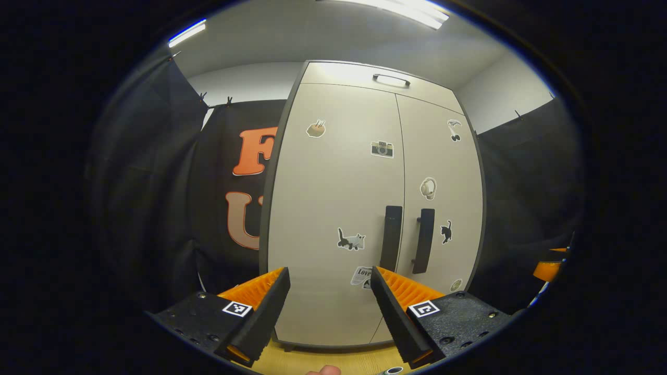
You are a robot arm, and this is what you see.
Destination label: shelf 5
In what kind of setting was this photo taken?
An indoor room
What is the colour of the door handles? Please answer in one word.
Black
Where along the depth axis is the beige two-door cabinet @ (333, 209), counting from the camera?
Approximately 29.0 cm.
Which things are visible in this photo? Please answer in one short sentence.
A cabinet with stickers, dark curtains, large letters, ceiling lights and gripper fingers are visible.
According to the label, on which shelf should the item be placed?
Shelf 5
